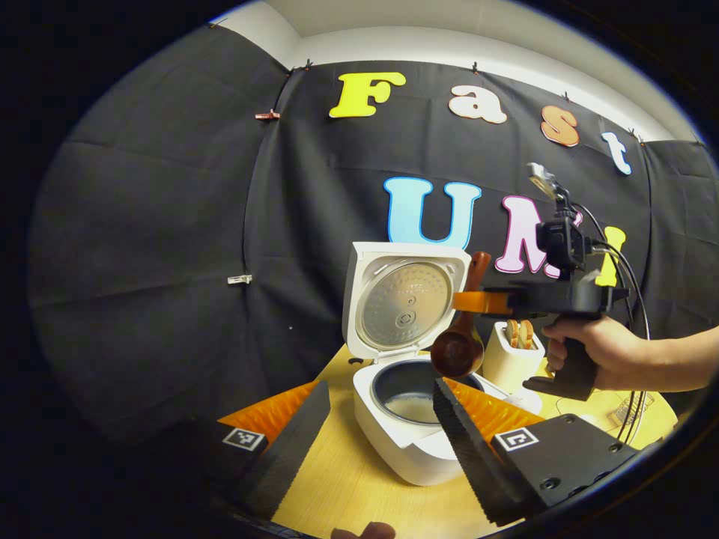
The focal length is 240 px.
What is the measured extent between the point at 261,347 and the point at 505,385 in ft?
2.891

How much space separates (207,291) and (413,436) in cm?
74.1

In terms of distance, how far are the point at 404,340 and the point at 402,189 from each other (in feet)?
1.824

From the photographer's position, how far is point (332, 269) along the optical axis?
2.738 ft

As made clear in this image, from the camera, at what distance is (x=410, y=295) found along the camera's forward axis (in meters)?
0.414

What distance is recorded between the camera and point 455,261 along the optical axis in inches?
16.18

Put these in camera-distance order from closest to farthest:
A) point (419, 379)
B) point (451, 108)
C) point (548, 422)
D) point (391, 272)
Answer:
1. point (548, 422)
2. point (391, 272)
3. point (419, 379)
4. point (451, 108)

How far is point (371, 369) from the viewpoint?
416 mm

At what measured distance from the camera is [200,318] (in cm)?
64.6

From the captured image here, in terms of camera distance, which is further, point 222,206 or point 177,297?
point 222,206

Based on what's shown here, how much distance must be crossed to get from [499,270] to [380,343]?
545mm

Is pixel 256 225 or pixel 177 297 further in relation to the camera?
pixel 256 225

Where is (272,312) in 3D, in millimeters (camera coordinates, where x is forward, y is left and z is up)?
(884, 342, -189)

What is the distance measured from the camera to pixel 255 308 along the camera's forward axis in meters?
0.865

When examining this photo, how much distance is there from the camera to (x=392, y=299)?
405 millimetres

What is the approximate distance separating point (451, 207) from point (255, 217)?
27.61 inches

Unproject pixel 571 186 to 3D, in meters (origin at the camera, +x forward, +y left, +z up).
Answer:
(0.595, -0.802, 0.377)

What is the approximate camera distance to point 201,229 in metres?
0.636

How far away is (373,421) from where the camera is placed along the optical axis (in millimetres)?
303

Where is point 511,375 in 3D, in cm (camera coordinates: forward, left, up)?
(44.9, -37.1, -29.9)

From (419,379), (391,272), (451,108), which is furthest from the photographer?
(451,108)

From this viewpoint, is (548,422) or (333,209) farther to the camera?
(333,209)

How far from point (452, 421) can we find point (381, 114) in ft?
3.202
